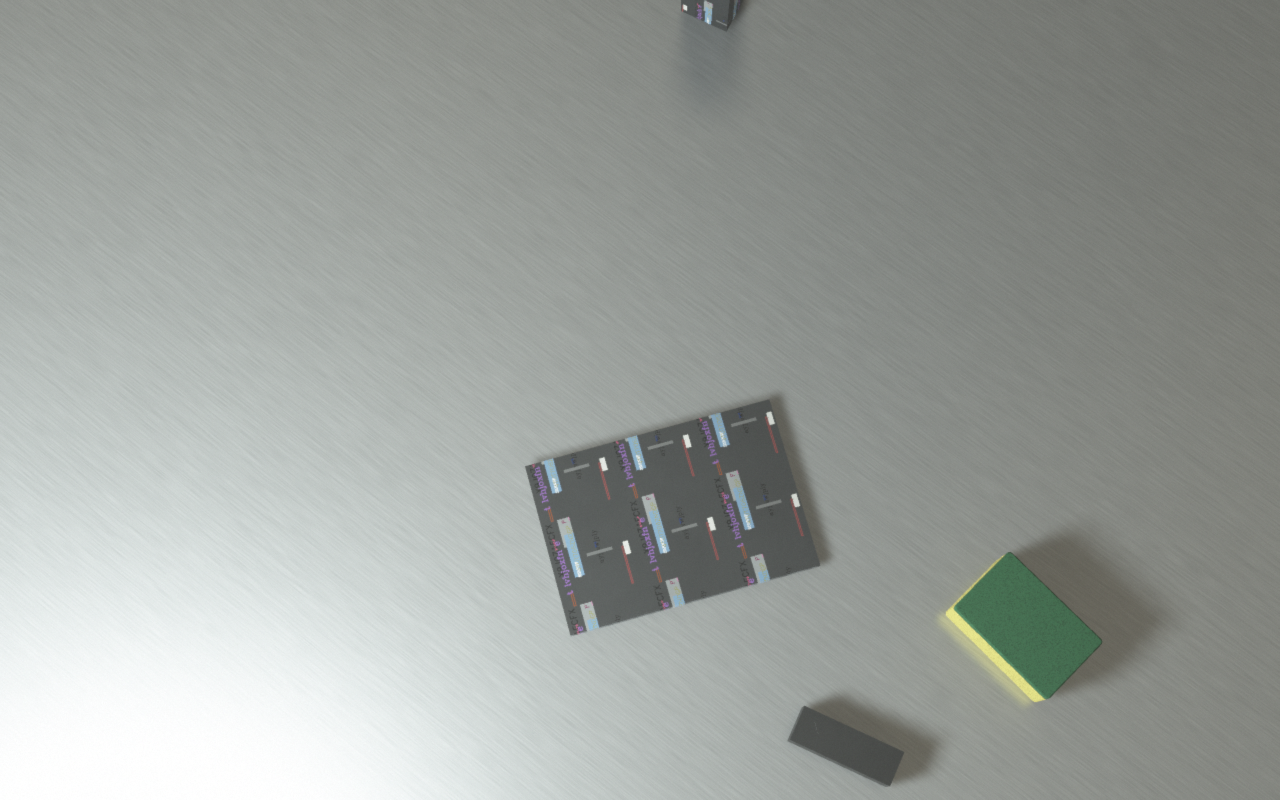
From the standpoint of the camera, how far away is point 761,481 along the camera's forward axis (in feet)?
4.178

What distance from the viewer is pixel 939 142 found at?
1.349 meters

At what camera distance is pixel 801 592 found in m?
1.262

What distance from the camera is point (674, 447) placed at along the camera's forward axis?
128.0 centimetres

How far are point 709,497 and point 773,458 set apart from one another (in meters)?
0.058

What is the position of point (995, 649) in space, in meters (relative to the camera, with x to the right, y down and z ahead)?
(0.260, 0.183, 1.212)

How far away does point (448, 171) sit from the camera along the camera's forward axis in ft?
4.415

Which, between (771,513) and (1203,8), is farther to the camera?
(1203,8)

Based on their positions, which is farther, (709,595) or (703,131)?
(703,131)

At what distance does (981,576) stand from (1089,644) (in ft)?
0.306

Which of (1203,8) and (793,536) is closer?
(793,536)

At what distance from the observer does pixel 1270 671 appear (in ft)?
4.087

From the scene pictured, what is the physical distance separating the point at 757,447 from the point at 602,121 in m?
0.301

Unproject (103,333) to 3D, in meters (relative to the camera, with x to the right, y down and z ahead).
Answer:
(-0.426, -0.053, 1.315)

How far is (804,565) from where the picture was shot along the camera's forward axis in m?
1.258

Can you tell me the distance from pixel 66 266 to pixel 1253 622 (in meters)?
0.968

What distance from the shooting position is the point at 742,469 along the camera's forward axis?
1276mm
